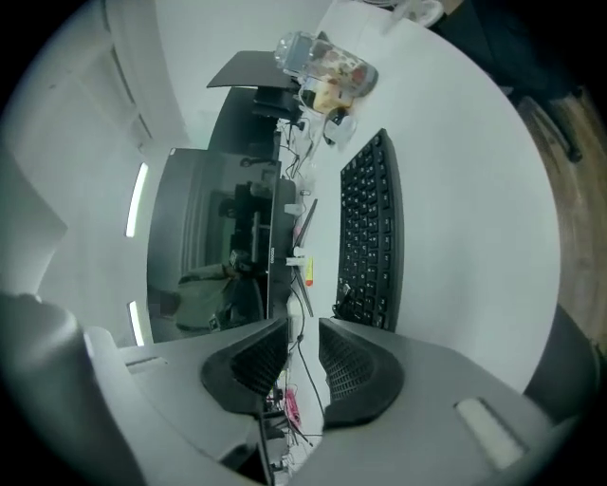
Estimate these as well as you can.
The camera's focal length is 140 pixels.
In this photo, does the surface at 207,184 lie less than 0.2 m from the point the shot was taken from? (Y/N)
N
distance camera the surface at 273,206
~0.415 m
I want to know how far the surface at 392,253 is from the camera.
~0.140 m
